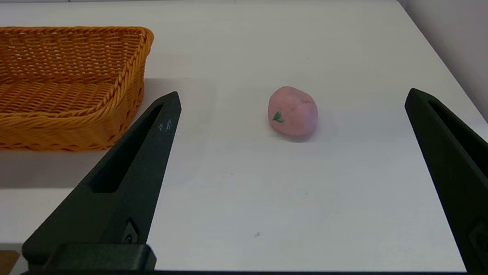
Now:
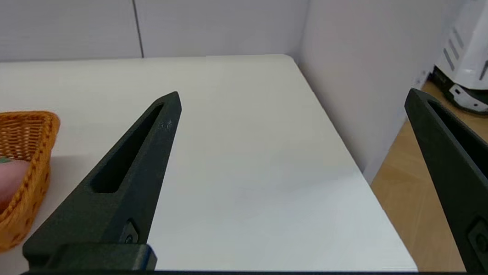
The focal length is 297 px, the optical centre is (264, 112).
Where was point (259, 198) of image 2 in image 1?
[355, 137]
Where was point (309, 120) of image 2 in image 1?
[419, 65]
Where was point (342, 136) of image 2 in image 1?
[461, 88]
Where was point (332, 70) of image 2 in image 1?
[455, 7]
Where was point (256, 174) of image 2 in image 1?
[352, 112]
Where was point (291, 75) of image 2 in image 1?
[397, 20]
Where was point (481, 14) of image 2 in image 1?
out of view
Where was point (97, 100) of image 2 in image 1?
[189, 34]
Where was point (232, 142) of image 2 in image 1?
[325, 79]
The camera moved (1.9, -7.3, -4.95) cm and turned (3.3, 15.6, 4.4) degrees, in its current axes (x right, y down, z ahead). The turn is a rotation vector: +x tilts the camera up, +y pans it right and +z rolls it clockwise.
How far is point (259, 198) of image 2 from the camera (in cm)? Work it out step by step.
Match in image 1: (355, 137)
Lens distortion: small
Without the rotation = (355, 137) rotated by (-3.3, -15.6, -4.4) degrees = (274, 149)
Shift in y = 149 - 198 = -49 px
Pixels from centre = 149 - 112 = 37 px
Depth = (focal length × move down - pixels from centre × move ahead) / shift = (297 × (-7.3) - 37 × (-4.95)) / (-49) = (-2168.1 - (-183.15)) / (-49) = -1984.95 / (-49) = 40.5 cm
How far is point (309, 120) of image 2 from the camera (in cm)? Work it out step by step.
Match in image 1: (419, 65)
Lens distortion: small
Without the rotation = (419, 65) rotated by (-3.3, -15.6, -4.4) degrees = (323, 78)
Shift in y = 78 - 120 = -42 px
Pixels from centre = 78 - 112 = -34 px
Depth = (focal length × move down - pixels from centre × move ahead) / shift = (297 × (-7.3) - (-34) × (-4.95)) / (-42) = (-2168.1 - 168.3) / (-42) = -2336.4 / (-42) = 55.6 cm
